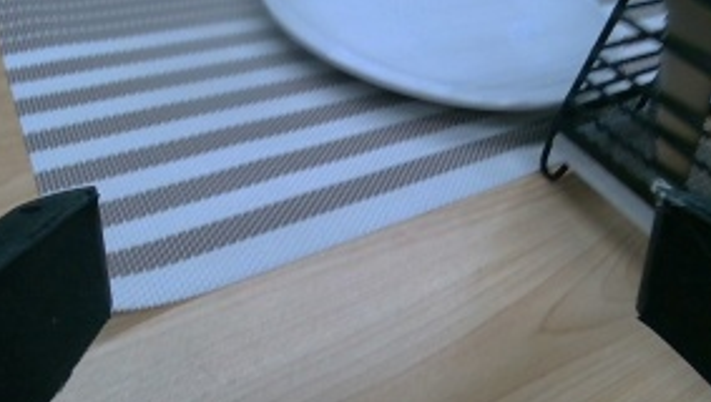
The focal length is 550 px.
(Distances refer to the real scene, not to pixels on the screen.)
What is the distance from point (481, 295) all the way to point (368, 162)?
69mm

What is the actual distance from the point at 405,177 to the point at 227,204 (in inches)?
2.82

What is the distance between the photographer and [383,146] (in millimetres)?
229

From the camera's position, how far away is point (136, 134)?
0.207 meters

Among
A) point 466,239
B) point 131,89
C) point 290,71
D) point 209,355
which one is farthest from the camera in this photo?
point 290,71

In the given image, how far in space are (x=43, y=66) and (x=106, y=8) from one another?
0.057m

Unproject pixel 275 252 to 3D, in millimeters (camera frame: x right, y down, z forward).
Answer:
(-27, 17, 181)

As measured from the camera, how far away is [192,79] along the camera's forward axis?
0.781ft

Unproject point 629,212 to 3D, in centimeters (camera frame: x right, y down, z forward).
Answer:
(9.8, 0.4, 20.4)

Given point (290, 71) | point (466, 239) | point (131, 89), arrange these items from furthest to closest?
point (290, 71) → point (131, 89) → point (466, 239)

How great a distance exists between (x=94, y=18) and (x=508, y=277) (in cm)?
22.5

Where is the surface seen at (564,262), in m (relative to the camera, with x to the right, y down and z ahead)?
(0.075, 0.022, 0.205)

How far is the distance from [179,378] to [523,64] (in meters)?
0.236

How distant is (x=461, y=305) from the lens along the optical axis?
18.3cm

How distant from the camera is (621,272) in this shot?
0.679 ft

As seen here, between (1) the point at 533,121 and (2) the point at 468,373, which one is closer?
(2) the point at 468,373

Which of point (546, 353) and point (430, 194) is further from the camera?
point (430, 194)

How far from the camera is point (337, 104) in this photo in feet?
0.800

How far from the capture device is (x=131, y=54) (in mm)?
243

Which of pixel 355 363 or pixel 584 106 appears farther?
pixel 584 106

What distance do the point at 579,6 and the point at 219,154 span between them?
0.247m

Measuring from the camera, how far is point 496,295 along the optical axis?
0.620 feet

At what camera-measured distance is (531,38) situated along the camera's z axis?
0.317m
